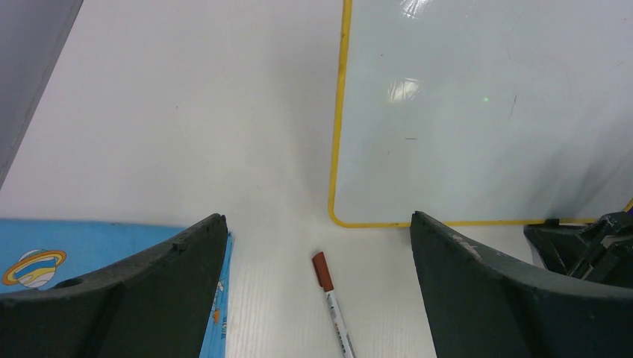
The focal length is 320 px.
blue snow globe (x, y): No blue snow globe in this image
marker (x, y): (332, 302)
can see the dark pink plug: False
